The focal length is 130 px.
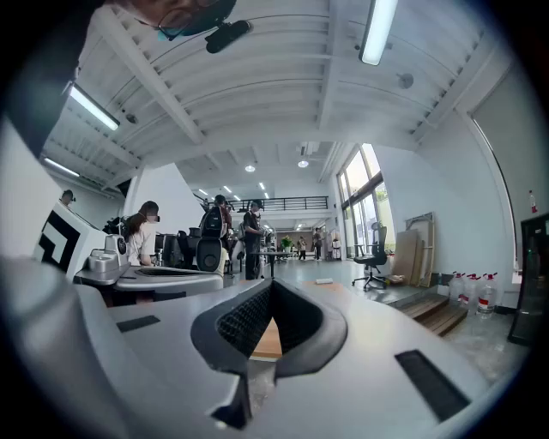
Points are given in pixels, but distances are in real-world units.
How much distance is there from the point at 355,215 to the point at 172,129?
579.7cm

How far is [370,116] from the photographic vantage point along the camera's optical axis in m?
1.343

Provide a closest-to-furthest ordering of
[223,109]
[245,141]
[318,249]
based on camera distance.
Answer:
[223,109]
[245,141]
[318,249]

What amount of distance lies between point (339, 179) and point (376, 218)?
3.168 meters

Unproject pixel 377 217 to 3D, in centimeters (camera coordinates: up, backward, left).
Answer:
(-1.1, -319.9, -299.6)

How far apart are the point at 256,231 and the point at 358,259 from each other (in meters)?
1.997

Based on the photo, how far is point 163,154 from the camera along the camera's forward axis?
5.990 ft

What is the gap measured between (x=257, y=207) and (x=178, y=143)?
6.279 feet

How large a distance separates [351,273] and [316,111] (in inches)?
138.66

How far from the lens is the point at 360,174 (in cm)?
405.3

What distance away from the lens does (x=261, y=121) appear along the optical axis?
62.84 inches

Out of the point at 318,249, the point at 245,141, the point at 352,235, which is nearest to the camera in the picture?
the point at 245,141

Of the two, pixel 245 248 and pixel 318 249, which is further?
pixel 318 249

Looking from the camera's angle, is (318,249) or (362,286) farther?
(318,249)

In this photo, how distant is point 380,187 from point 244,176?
6.158m

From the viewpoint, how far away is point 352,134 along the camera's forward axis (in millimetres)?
1506

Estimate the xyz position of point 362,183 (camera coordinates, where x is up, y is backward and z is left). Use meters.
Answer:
(1.196, -3.972, -3.065)

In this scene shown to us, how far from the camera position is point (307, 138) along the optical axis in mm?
1663

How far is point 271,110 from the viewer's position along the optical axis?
142.1 centimetres

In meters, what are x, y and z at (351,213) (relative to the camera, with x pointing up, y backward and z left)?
(0.121, -4.682, -3.003)

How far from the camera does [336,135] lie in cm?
156.8

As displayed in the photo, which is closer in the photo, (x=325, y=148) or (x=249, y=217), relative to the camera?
(x=249, y=217)

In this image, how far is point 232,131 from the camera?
167.4cm
